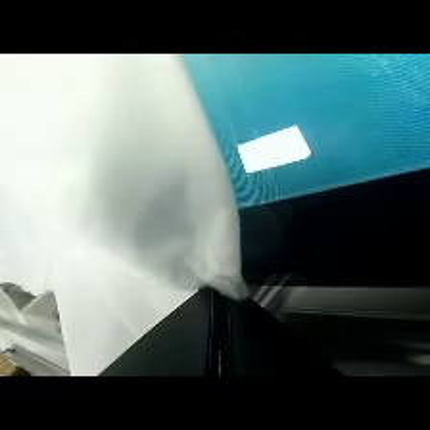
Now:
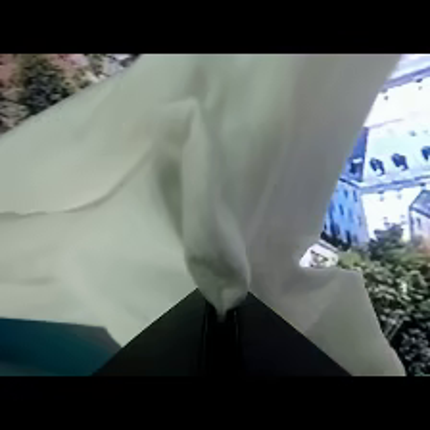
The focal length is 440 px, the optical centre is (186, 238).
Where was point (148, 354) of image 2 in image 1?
on the gripper
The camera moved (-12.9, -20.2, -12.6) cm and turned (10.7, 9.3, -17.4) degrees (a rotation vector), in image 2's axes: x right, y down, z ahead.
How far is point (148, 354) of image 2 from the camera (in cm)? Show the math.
Match in image 1: it moves with the camera, so can't triangulate
Depth ≈ 11.3 cm
